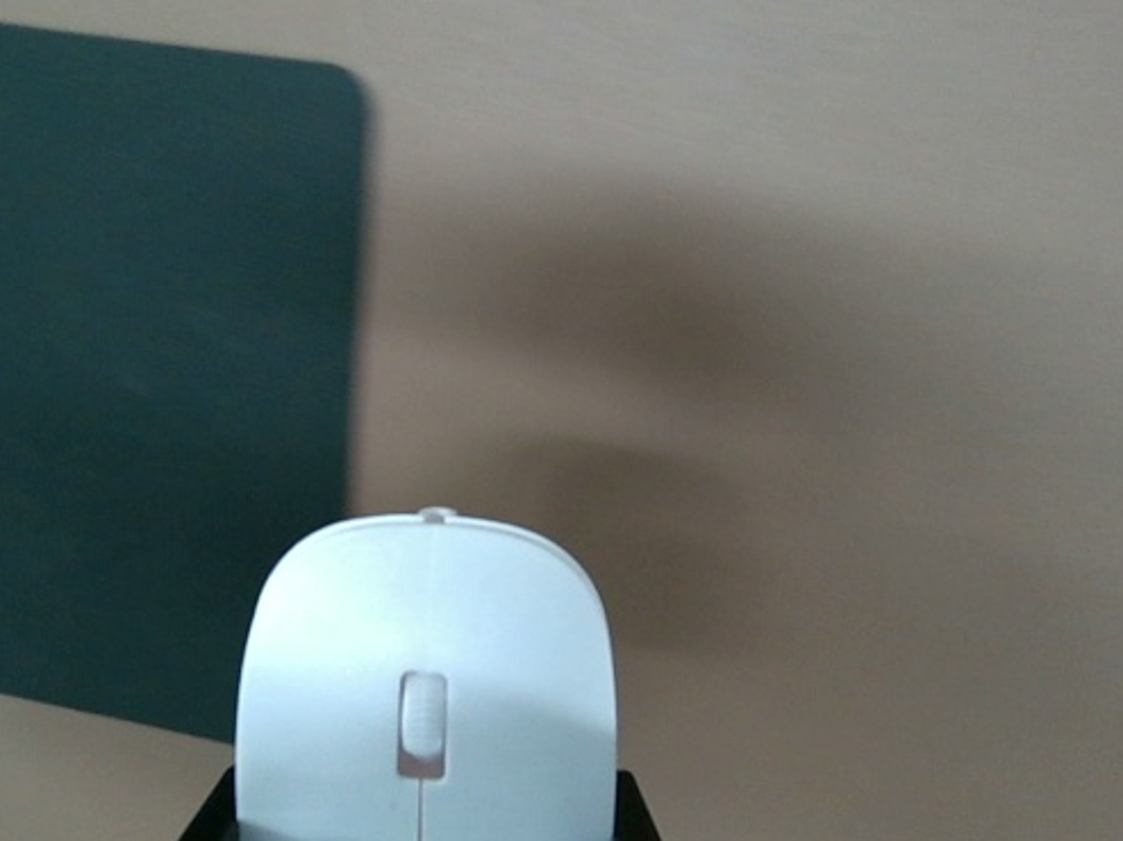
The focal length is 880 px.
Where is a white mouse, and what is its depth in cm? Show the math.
Pixel: (423, 717)
Endpoints: (237, 761), (614, 761)
Apparent span = 614 - 237 = 377 px
Physical span ≈ 5.8 cm
Depth = focal length × physical span / apparent span = 880 × 5.8 / 377 = 13.5 cm
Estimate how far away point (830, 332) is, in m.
0.214
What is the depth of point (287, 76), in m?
0.210
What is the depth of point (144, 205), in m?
0.228
